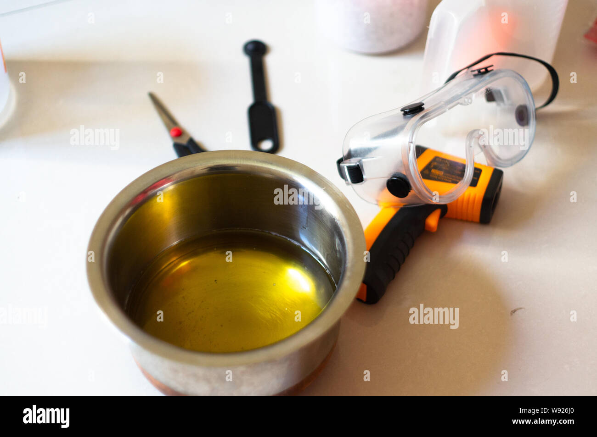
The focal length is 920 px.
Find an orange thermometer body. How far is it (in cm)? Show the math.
Position in the image: (424, 217)
Opposite edges: (356, 295), (481, 164)
Apparent span = √((481 - 356)² + (295 - 164)²) = 181 px
Physical span ≈ 13.3 cm
Distance from the camera = focal length × physical span / apparent span = 920 × 13.3 / 181 = 67.6 cm
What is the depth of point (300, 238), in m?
0.659
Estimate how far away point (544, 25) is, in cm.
75.3
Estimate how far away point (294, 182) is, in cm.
61.5
